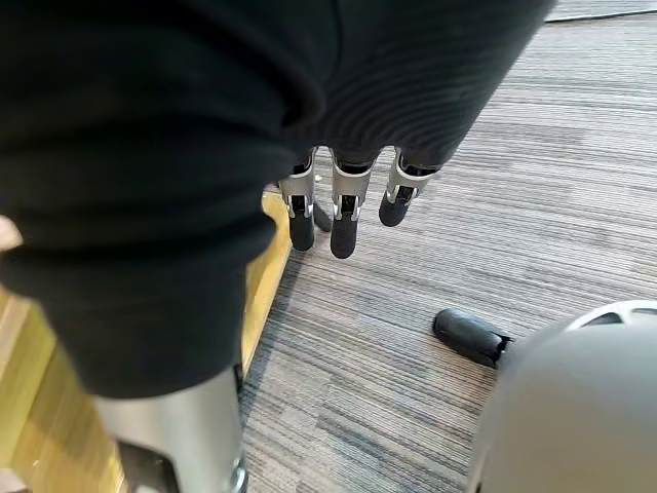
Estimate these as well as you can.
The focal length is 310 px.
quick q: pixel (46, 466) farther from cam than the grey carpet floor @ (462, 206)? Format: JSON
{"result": false}
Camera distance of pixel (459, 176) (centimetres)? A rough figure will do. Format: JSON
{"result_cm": 59}
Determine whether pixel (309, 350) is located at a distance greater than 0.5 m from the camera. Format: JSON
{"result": true}
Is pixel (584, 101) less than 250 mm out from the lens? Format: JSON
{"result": false}
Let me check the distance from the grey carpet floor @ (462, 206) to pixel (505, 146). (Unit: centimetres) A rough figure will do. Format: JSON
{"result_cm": 14}
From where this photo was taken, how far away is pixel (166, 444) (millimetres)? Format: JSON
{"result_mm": 55}
